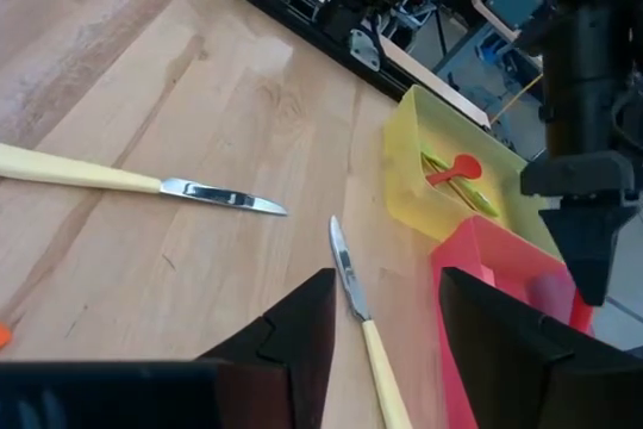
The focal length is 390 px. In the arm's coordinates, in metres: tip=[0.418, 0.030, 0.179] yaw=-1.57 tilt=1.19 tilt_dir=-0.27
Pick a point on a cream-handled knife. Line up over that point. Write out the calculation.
Cream-handled knife: at (2, 160)
Going straight down, the gripper lands at: (195, 426)
Error right in the picture ≈ -0.150 m
Error up in the picture ≈ 0.113 m
Picture right, in the arm's axes = (cos(yaw), sin(yaw)) = (cos(-1.57), sin(-1.57)) = (0.001, -1.000)
Picture up, in the arm's axes = (-sin(yaw), cos(yaw)) = (1.000, 0.001)
Move = error right × picture right + error up × picture up = -0.150 × (0.001, -1.000) + 0.113 × (1.000, 0.001) = (0.113, 0.150) m
Target = tip + move = (0.418, 0.030) + (0.113, 0.150) = (0.531, 0.180) m
Length of the move = √(0.113² + 0.150²) = 0.188 m
Lined up before the move (within 0.02 m)? 0.188 ≥ 0.02, so no
